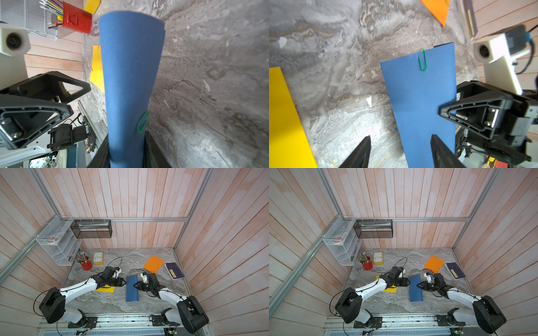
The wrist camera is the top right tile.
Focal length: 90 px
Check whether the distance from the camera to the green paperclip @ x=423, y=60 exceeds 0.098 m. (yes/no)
yes
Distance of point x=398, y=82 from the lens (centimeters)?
12.9 cm, roughly.
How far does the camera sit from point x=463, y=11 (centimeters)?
35.0 cm.
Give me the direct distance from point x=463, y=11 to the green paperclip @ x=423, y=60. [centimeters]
They're about 37.6 cm apart.
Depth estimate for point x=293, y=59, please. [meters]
0.121 m, roughly.
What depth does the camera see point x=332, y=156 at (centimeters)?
The camera is 14.2 cm from point x=332, y=156.
